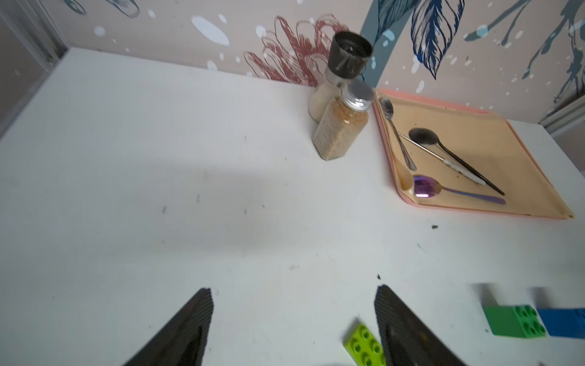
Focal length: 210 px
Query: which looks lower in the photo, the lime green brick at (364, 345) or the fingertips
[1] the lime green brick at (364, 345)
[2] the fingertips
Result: [1]
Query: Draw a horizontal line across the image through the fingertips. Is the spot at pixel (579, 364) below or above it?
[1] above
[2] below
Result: [2]
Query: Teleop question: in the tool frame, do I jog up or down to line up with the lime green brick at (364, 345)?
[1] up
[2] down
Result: [2]
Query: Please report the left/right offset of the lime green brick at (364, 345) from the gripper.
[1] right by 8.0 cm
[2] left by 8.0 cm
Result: [1]
